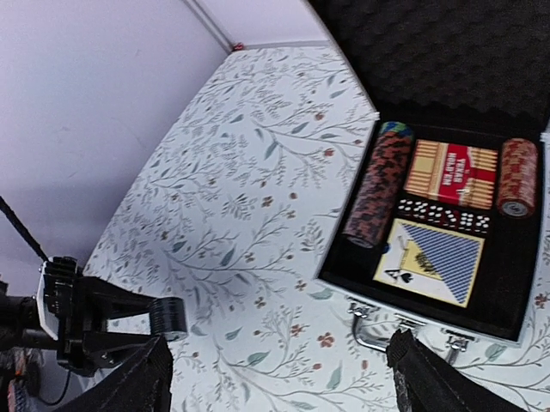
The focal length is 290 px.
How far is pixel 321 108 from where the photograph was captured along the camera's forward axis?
427mm

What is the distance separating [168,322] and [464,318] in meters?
0.260

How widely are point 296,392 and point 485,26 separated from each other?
365 mm

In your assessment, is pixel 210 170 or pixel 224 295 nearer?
pixel 224 295

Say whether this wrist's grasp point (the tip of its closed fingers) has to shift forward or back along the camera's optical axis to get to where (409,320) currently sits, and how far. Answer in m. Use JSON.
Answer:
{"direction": "forward", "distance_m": 0.141}

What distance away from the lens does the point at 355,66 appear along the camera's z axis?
0.253 meters

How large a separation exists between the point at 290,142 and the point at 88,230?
22.45 inches

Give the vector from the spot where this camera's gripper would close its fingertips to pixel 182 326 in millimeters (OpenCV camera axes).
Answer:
(-90, 64, 159)

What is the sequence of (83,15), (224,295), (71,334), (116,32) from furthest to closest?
1. (116,32)
2. (83,15)
3. (224,295)
4. (71,334)

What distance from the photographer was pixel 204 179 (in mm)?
492

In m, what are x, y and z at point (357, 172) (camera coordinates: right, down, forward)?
(0.088, -0.034, 0.306)

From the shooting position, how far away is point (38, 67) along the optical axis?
43.3 cm

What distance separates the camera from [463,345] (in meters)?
0.185

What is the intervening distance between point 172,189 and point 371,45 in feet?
1.414

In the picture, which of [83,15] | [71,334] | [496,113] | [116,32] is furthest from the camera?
[116,32]

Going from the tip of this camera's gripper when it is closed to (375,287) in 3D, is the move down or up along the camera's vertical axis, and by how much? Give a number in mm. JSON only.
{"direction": "down", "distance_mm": 23}

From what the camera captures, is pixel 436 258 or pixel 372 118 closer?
pixel 436 258

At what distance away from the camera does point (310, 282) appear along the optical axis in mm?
312

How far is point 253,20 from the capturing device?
1.923 feet

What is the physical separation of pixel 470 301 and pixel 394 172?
0.476ft

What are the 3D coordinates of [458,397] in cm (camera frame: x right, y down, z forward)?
(4.4, 4.6, 5.0)

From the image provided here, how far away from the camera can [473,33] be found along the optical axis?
0.159m

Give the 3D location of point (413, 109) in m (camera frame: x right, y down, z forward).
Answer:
(0.150, -0.104, 0.285)

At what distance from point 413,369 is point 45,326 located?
286mm

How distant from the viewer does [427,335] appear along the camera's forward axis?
0.224 metres

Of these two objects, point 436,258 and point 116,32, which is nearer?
point 436,258

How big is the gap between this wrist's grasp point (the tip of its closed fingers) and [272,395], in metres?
0.233
